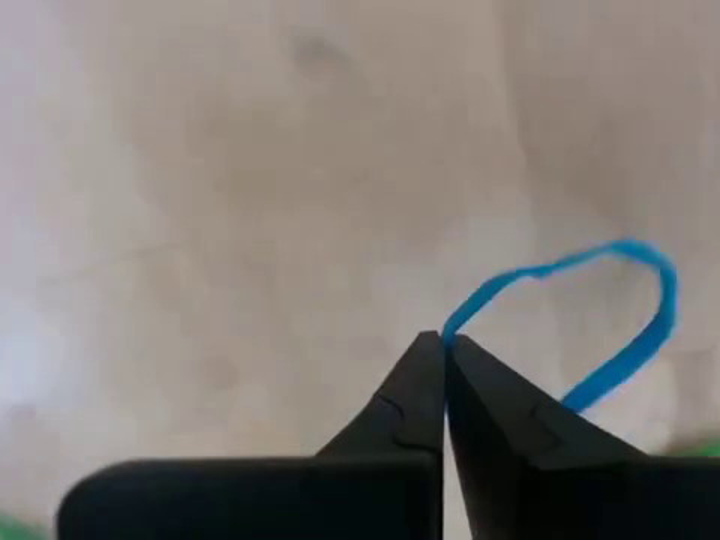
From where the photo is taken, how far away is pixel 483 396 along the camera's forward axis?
74mm

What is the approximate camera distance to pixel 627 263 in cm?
12.8

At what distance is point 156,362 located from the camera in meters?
0.156

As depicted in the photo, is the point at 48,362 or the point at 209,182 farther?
the point at 48,362

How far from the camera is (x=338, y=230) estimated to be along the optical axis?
13.0 centimetres

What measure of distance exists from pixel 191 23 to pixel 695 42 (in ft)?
0.369

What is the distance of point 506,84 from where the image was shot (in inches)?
4.33

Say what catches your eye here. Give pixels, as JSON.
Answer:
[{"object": "thin blue rubber band", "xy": [599, 324]}]

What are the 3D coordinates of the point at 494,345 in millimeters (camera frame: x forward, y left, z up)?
(143, -40, -23)

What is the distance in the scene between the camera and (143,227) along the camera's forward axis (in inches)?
5.31

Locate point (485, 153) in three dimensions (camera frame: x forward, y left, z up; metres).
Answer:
(0.118, -0.031, 0.029)

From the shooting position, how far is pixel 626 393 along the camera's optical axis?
14.8 centimetres

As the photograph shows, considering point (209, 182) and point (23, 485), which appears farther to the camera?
point (23, 485)

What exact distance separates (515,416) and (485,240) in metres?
0.068

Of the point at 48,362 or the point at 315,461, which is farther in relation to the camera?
the point at 48,362

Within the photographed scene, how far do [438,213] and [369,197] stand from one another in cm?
1.8

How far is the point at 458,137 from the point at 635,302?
0.070 meters

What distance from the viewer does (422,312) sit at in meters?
0.140
